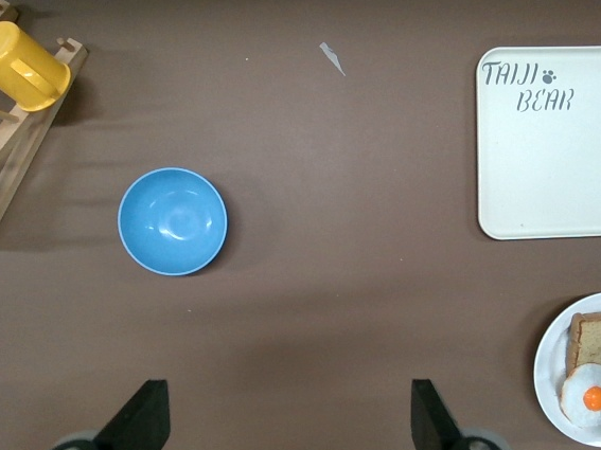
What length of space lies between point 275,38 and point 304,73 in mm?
61

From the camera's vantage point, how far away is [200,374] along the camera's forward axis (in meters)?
0.570

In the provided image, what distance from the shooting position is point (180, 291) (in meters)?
0.567

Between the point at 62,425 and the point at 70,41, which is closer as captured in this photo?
the point at 70,41

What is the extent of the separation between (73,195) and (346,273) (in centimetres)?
38.4

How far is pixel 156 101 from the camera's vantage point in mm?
560

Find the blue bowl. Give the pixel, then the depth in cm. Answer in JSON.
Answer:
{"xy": [173, 221], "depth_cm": 55.3}

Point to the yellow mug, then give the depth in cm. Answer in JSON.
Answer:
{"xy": [20, 64], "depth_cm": 45.8}

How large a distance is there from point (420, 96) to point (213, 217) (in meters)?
0.325

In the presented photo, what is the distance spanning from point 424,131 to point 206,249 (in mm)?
336

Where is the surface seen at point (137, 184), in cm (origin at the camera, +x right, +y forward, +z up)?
(-20.1, 51.4, 4.9)

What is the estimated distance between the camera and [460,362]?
1.869ft

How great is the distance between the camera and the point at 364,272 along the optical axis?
22.30 inches

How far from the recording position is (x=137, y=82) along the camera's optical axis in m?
0.559

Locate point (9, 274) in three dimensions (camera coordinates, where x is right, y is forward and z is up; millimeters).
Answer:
(-395, 567, -68)

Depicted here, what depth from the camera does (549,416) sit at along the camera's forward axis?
21.43 inches

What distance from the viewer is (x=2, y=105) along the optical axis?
0.564 m
